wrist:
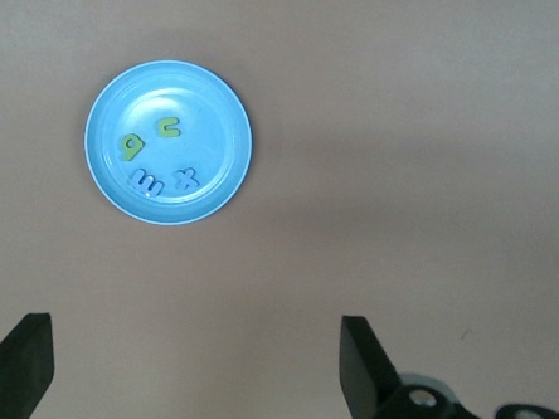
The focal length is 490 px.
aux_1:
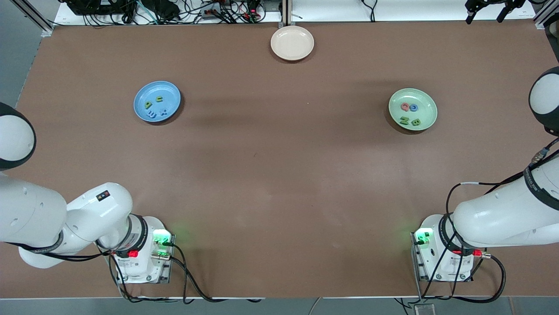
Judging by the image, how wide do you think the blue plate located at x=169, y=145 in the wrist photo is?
20.1 centimeters.

